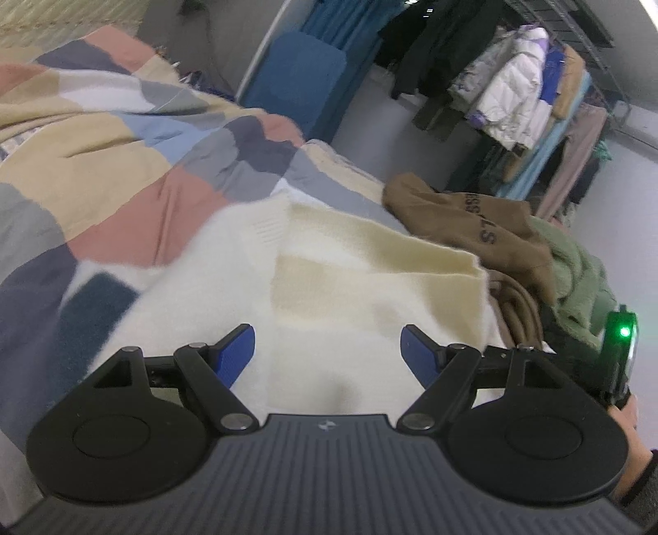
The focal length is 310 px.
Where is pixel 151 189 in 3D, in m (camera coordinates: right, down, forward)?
(-0.223, -0.086, 0.332)

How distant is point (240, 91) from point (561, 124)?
5.830ft

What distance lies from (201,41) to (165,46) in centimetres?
17.6

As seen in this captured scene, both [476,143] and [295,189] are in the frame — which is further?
[476,143]

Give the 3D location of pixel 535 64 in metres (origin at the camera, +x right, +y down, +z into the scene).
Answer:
(0.999, -0.937, 1.007)

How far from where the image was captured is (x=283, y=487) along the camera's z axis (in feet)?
0.135

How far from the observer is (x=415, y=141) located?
7.132 feet

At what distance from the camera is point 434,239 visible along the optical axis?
598 millimetres

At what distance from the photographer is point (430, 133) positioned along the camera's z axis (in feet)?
6.085

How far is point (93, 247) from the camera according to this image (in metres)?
0.225

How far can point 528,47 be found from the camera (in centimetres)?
100.7

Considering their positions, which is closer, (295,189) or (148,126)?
(148,126)

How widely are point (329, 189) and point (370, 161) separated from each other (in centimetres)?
181.0

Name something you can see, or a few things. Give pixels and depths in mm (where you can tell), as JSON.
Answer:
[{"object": "cream knit sweater", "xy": [337, 280]}, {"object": "blue panel", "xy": [296, 78], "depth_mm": 1248}]

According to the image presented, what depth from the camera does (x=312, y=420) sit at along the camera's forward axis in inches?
2.38

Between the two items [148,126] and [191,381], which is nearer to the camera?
[191,381]

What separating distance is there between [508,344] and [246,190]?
0.515m

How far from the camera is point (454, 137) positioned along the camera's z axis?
6.520 feet
